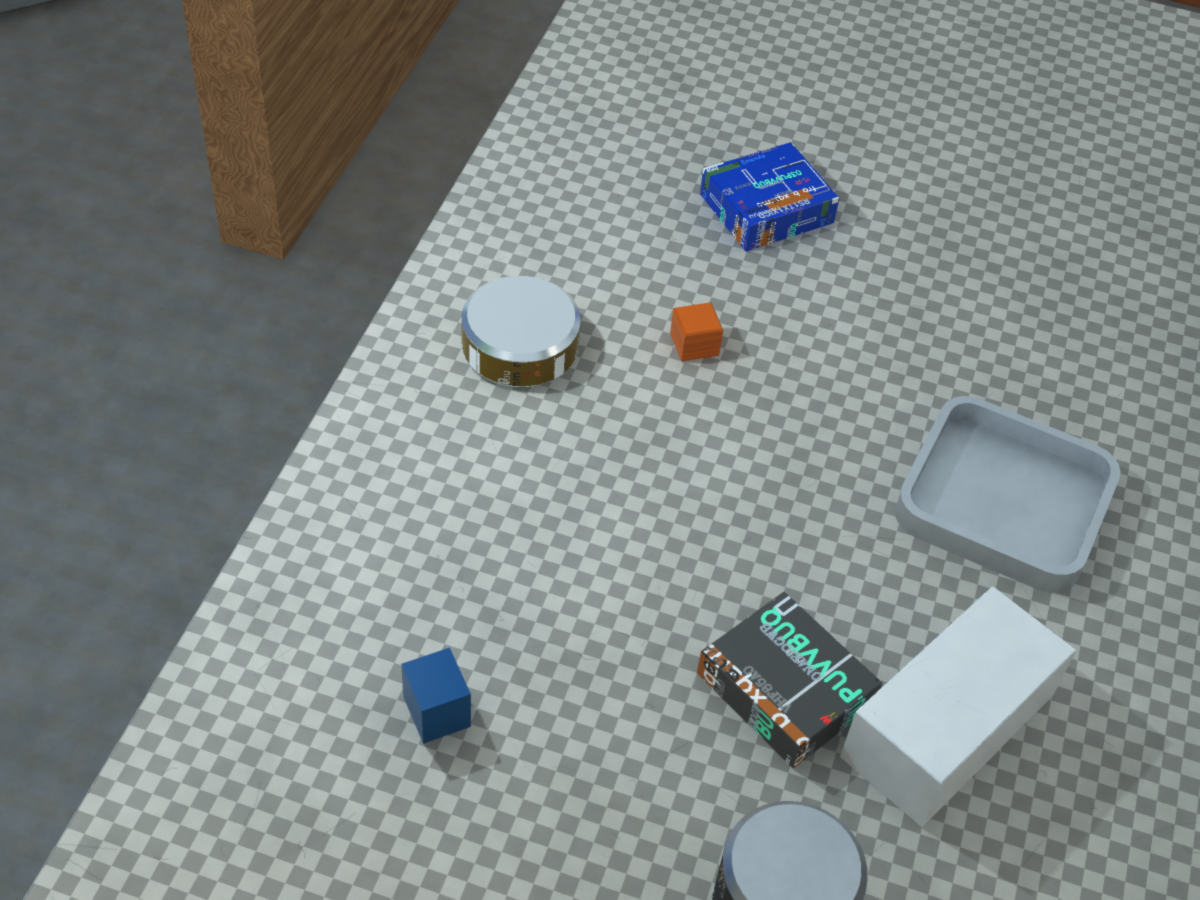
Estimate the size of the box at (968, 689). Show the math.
Real size: about 14.3 cm
Edges: (873, 785), (1037, 621)
Apparent size = sqrt((1037 - 873)^2 + (785 - 621)^2) = 232 px
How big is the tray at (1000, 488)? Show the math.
Real size: about 12.8 cm
Edges: (918, 454), (1098, 530)
Apparent size = sqrt((1098 - 918)^2 + (530 - 454)^2) = 195 px
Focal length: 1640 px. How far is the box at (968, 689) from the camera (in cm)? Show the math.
Depth = focal length * real size / apparent size = 1640 * 14.3 / 232 = 101.1 cm
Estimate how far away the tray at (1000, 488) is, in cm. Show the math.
Depth = focal length * real size / apparent size = 1640 * 12.8 / 195 = 107.7 cm
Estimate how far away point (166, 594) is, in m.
1.911
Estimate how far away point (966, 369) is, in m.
1.211
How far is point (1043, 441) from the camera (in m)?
1.155
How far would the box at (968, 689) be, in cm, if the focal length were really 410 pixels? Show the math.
Depth = focal length * real size / apparent size = 410 * 14.3 / 232 = 25.3 cm
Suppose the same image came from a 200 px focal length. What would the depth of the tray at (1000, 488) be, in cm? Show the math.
Depth = focal length * real size / apparent size = 200 * 12.8 / 195 = 13.1 cm
